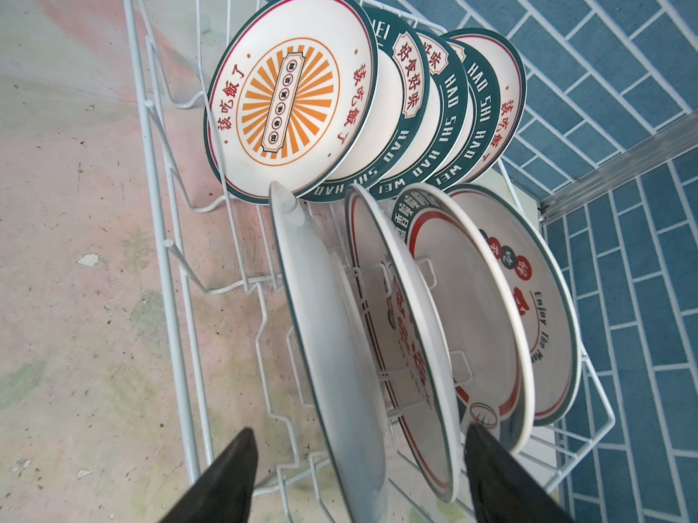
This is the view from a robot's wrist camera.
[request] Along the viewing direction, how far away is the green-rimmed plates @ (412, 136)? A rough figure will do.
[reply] 25 cm.
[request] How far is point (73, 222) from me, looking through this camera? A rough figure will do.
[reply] 24 cm.
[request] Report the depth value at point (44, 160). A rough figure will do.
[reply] 25 cm.
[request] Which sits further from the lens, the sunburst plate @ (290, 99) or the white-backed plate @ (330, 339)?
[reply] The sunburst plate.
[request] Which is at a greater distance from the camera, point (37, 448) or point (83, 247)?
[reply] Point (83, 247).
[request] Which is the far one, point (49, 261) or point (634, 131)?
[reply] Point (634, 131).
